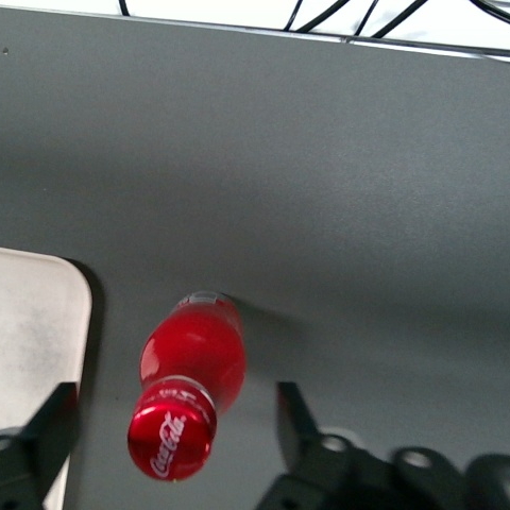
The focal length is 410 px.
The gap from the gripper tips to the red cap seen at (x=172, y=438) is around 0.042 m.
